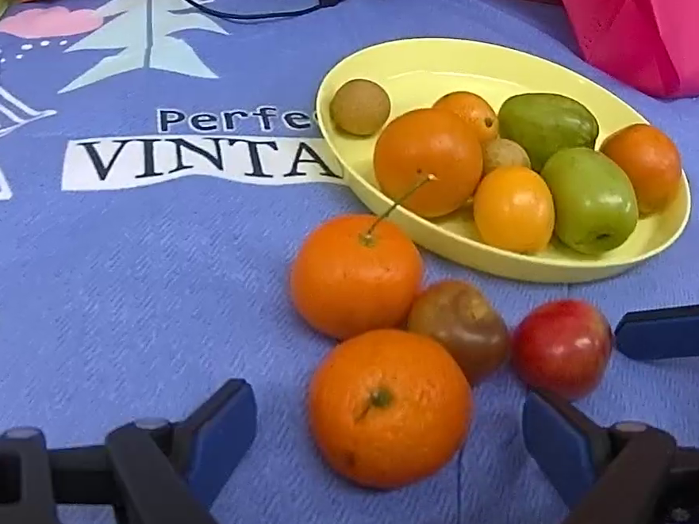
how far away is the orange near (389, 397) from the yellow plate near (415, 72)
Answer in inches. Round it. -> Roughly 9 inches.
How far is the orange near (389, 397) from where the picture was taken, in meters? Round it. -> I'd estimate 0.14 meters.
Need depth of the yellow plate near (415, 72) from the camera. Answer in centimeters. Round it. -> Approximately 32 centimeters.
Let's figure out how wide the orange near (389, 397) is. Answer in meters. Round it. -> Maybe 0.04 meters.
